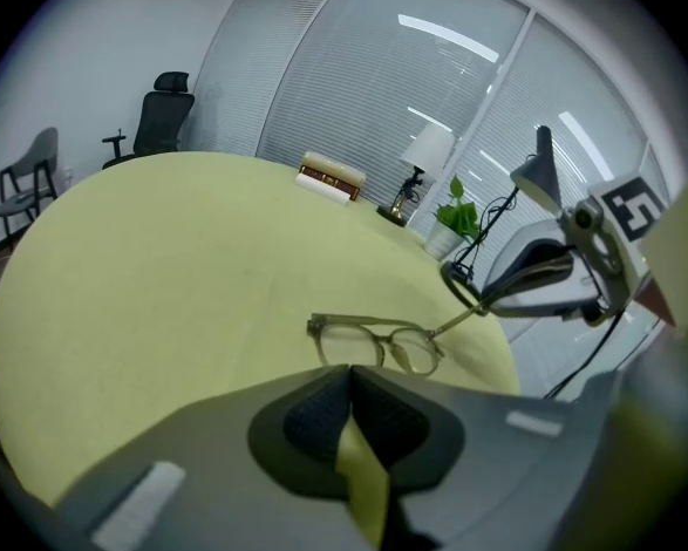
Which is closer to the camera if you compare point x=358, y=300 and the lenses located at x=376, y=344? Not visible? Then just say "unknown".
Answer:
the lenses located at x=376, y=344
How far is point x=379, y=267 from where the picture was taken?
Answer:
around 27.5 centimeters
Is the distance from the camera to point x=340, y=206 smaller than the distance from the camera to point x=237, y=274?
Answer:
no
